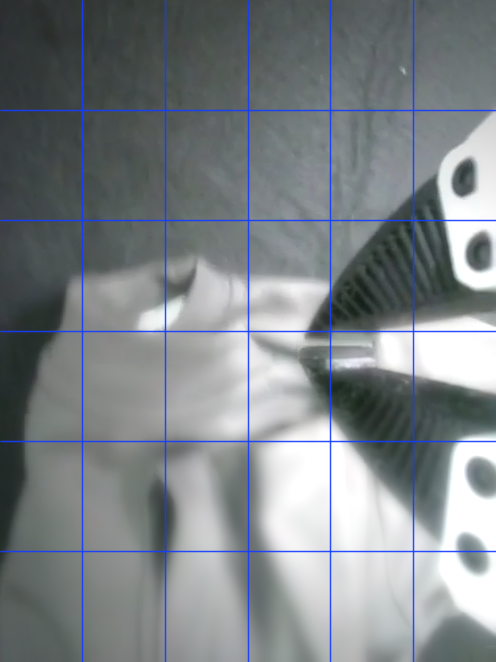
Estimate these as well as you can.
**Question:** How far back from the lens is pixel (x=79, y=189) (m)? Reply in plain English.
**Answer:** About 0.15 m from the camera.

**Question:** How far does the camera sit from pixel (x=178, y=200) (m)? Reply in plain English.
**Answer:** It's 0.16 m away.

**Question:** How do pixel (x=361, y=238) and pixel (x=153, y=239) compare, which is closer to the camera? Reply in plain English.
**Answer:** Pixel (x=153, y=239) is the nearer one.

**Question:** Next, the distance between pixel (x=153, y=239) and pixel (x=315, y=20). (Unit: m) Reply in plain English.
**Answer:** Just about 0.11 m.

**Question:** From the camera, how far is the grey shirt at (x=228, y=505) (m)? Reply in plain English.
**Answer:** Depth: 0.16 m.

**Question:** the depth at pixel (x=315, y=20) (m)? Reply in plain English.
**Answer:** That's 0.18 m.

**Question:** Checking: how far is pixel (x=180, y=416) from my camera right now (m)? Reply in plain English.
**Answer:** Around 0.15 m.

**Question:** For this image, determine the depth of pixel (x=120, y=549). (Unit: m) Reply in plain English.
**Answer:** That's 0.15 m.

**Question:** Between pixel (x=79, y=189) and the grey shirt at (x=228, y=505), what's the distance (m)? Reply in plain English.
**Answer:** About 0.11 m, straight-line.

